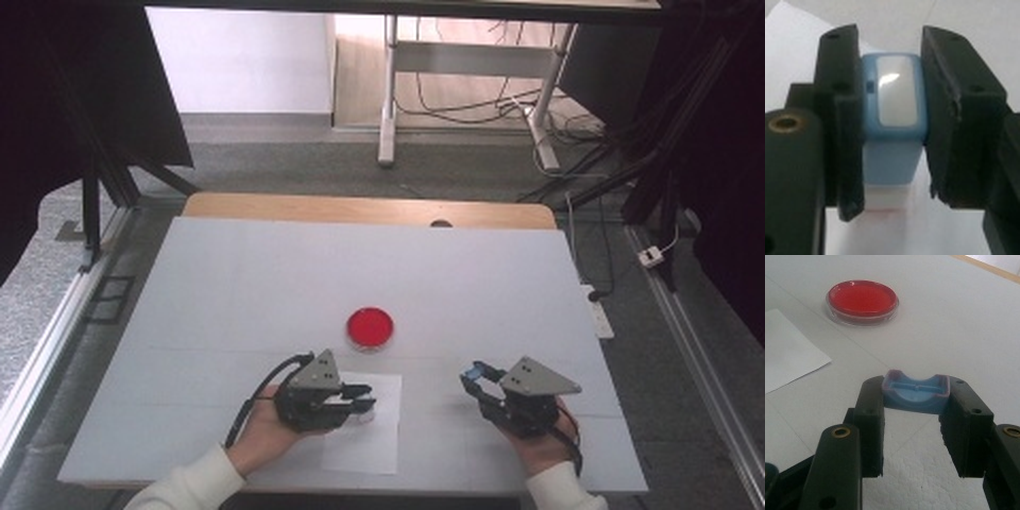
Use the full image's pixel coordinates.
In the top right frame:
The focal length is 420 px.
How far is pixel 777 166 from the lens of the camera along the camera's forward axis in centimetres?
6.7

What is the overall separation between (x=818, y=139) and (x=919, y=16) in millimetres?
123

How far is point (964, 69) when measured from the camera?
0.093 m

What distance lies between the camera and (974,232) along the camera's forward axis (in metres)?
0.141

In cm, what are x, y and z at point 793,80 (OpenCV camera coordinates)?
(-3.8, -1.8, 15.7)

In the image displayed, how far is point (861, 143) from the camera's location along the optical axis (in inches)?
3.44

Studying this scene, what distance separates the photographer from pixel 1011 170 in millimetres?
77

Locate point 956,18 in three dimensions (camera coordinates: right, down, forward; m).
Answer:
(0.028, -0.048, 0.188)

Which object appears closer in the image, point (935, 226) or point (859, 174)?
point (859, 174)

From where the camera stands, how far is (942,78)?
0.093m

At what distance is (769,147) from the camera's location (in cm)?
7.1

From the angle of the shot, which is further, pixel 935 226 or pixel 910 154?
pixel 935 226

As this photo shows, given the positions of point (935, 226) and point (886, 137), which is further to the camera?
point (935, 226)

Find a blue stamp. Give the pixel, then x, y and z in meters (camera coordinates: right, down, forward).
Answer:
(892, 115), at (0.000, -0.003, 0.100)

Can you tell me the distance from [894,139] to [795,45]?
0.274ft

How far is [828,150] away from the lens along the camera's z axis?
0.086 meters

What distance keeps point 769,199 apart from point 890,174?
55 mm
